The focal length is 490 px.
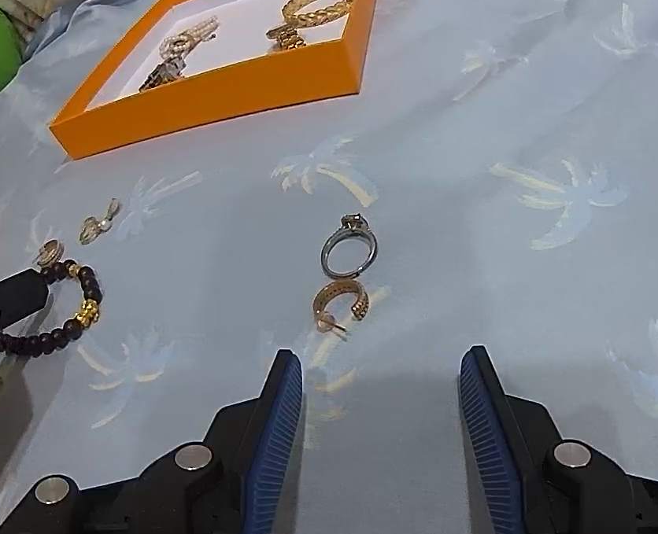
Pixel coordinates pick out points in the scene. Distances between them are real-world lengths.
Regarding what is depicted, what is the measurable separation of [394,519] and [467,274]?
77mm

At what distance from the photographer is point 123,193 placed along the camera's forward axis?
245mm

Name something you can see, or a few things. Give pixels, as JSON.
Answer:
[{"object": "gold hoop earring", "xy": [340, 306]}, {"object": "silver ring", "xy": [346, 244]}]

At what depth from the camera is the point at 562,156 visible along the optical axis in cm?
16.5

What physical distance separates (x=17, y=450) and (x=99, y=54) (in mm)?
417

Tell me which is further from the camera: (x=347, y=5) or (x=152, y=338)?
(x=347, y=5)

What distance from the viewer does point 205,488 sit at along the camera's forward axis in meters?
0.074

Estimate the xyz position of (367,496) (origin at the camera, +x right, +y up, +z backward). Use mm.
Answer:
(9, -60, -117)

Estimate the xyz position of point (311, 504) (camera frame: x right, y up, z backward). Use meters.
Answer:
(-0.006, -0.064, -0.120)

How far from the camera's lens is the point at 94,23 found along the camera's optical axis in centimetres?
47.8

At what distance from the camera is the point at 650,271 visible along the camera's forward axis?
0.415 ft

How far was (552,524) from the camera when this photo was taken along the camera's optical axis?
0.206 feet

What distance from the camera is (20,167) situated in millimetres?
329

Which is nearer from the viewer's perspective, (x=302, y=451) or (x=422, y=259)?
(x=302, y=451)

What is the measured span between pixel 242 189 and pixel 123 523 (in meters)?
0.165

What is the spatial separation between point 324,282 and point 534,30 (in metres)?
0.180

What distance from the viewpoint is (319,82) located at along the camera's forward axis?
0.230 m

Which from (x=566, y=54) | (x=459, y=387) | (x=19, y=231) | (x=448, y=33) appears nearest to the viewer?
(x=459, y=387)
